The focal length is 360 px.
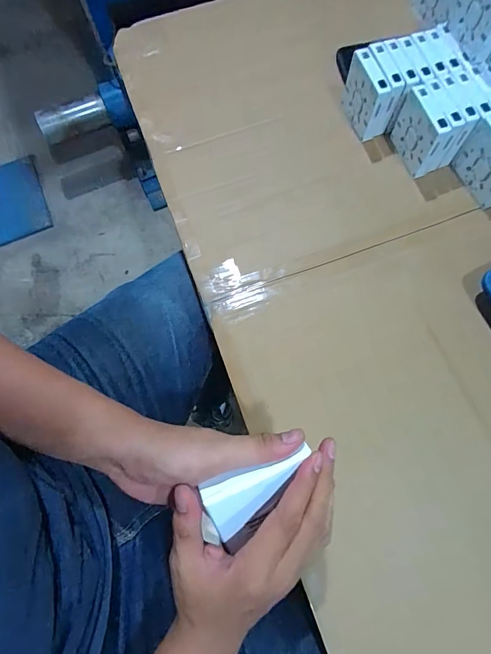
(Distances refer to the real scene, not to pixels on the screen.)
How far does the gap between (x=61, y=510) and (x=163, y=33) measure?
792mm

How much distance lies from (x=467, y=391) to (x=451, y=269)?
18.3 centimetres

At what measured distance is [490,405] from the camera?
20.46 inches

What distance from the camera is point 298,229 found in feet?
1.798

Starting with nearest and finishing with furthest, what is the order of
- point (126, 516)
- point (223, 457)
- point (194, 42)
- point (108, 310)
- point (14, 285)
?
point (223, 457), point (126, 516), point (108, 310), point (194, 42), point (14, 285)

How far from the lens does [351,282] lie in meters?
0.537

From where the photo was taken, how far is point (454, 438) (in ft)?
1.792

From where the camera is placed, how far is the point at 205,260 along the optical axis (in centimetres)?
52.2

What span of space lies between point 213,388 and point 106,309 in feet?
0.604

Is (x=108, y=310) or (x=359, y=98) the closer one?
(x=108, y=310)

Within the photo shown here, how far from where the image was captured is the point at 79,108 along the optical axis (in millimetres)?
1232

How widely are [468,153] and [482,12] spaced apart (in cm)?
16.3

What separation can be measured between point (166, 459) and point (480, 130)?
0.566 m

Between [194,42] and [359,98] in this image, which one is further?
[194,42]

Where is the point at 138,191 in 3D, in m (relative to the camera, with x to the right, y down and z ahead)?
(-0.421, -0.535, 1.434)

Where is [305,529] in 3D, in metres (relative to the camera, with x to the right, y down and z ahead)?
(0.042, 0.143, 0.257)

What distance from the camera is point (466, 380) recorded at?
0.540 m

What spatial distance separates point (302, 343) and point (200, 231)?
9.85 inches

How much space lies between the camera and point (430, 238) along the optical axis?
52.2 centimetres

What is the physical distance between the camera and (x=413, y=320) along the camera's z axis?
572 millimetres

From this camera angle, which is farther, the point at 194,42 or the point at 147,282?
the point at 194,42

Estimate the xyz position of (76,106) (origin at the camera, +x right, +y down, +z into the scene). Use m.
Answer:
(-0.571, -0.746, 1.234)

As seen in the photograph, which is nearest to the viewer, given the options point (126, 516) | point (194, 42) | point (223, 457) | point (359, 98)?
point (223, 457)
